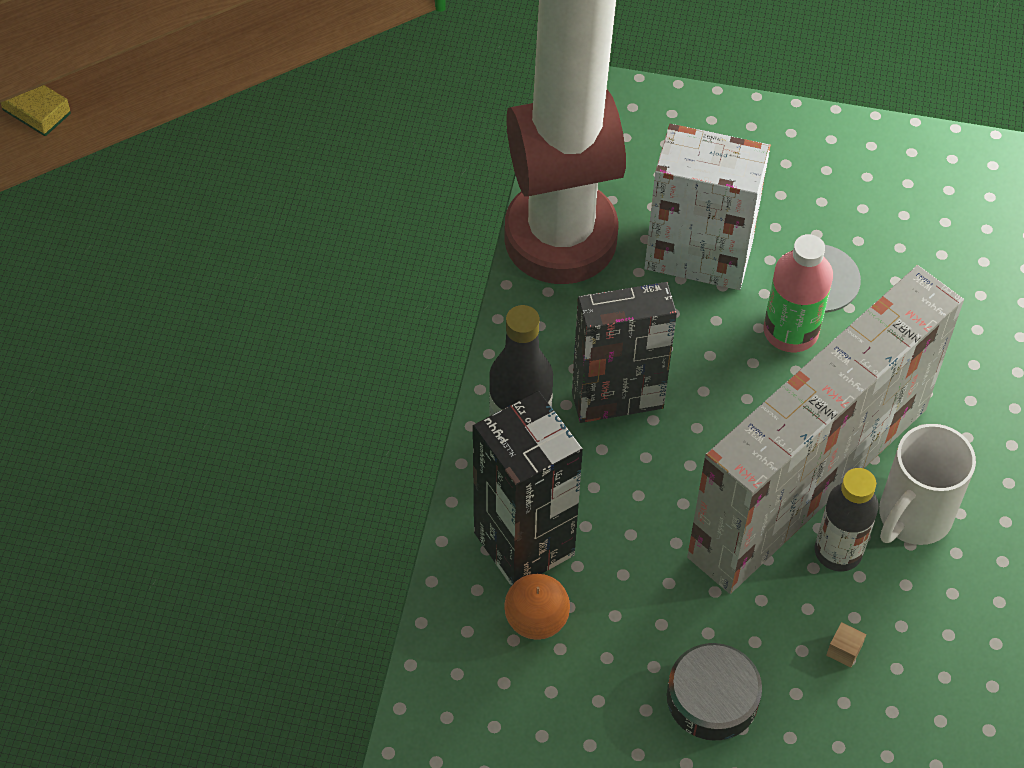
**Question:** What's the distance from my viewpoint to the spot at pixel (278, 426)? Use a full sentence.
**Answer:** The camera sees the spot at pixel (278, 426) at a depth of 286 cm.

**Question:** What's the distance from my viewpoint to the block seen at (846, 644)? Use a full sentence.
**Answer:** The camera sees the block seen at (846, 644) at a depth of 187 cm.

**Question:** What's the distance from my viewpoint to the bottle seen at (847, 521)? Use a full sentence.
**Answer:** The camera sees the bottle seen at (847, 521) at a depth of 186 cm.

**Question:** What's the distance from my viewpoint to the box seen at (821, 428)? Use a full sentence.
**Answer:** The camera sees the box seen at (821, 428) at a depth of 179 cm.

